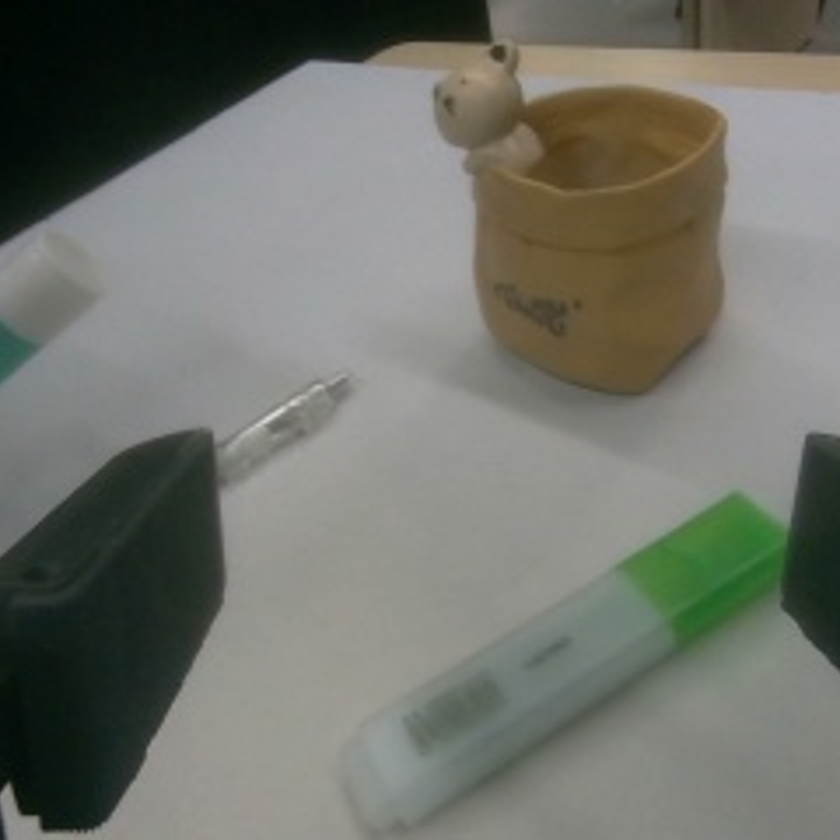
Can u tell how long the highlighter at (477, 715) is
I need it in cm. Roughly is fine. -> Approximately 12 cm
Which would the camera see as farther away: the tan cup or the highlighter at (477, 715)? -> The tan cup
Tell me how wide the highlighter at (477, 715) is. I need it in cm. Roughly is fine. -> Approximately 2 cm
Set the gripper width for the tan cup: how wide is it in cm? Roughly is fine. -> Approximately 7 cm
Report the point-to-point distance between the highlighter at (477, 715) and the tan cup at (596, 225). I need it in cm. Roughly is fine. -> Approximately 13 cm
